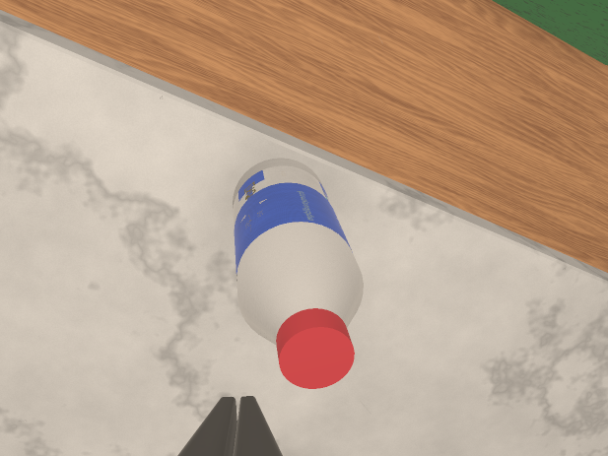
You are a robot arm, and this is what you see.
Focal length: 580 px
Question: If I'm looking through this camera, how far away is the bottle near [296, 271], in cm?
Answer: Its depth is about 24.7 cm.

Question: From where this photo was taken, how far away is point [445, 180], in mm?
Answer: The camera is 1077 mm from point [445, 180].

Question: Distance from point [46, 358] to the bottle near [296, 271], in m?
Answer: Estimated: 0.241 m.

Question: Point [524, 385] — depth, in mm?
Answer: Looks like 466 mm.

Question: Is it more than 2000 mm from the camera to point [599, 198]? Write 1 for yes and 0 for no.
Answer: 0

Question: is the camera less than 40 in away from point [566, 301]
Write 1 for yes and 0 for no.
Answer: 1

